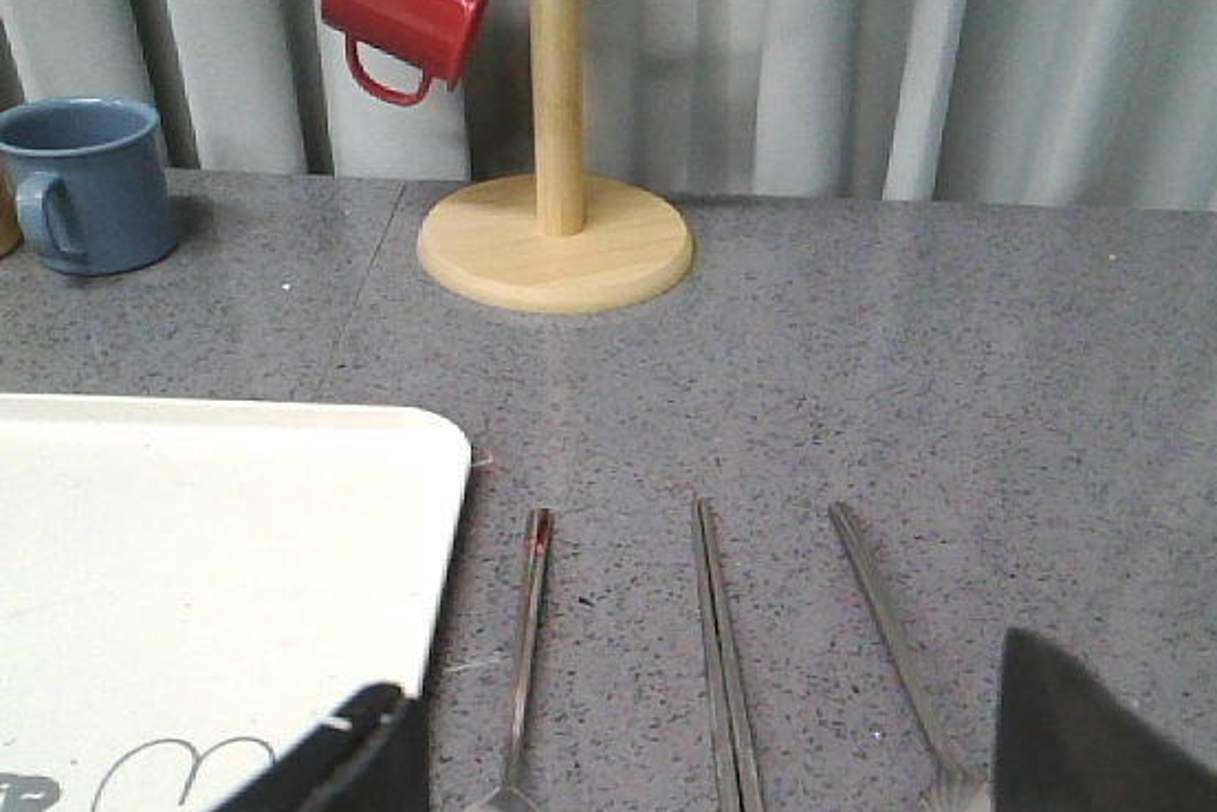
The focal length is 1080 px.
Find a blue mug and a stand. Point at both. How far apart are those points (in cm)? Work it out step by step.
Blue mug: pixel (80, 152), depth ≈ 50.9 cm
Stand: pixel (551, 240), depth ≈ 58.1 cm
Gap in the image plane ≈ 21.0 cm
Depth gap = 58.1 − 50.9 = 7.2 cm
Straight-line distance = √(gap in the image plane² + depth gap²) = √(21.0² + 7.2²) = 22.2 cm
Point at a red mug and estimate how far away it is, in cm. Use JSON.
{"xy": [412, 7], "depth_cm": 50.4}
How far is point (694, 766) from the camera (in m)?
0.33
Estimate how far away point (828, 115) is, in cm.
65.4
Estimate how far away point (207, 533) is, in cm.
39.9
